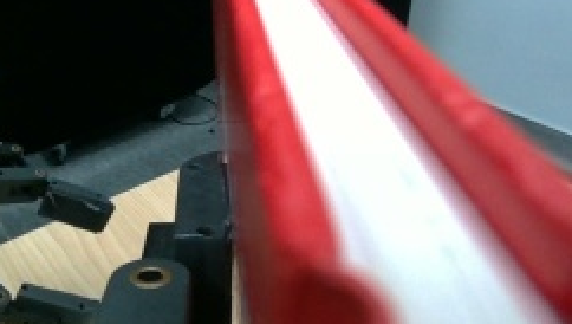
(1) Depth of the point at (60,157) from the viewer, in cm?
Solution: Around 149.8 centimetres.
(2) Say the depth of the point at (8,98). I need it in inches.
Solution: 48.4 inches from the camera.
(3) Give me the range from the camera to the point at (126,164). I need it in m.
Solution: Somewhere near 1.539 metres.
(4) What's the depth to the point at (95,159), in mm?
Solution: About 1554 millimetres from the camera.
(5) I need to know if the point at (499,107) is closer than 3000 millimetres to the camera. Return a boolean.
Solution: true
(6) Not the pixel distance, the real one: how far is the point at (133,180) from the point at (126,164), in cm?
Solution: Close to 10.0 centimetres.
